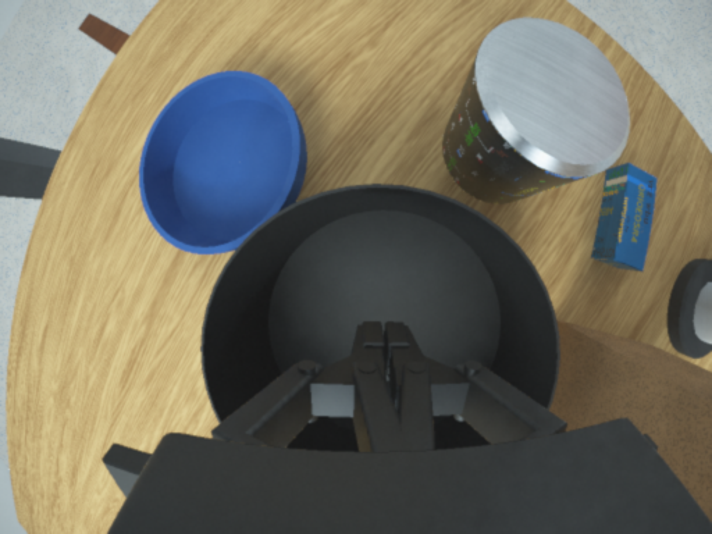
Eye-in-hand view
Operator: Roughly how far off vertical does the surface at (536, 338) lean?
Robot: 0 deg.
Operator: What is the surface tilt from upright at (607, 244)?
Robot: 0 deg.
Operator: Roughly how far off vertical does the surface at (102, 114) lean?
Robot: 90 deg.
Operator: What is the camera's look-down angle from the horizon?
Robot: 82 deg.
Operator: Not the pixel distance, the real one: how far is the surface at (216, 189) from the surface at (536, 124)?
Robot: 21.1 cm.
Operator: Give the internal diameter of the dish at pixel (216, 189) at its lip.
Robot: 11.7 cm.
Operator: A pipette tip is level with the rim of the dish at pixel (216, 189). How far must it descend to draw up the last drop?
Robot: 3.2 cm.
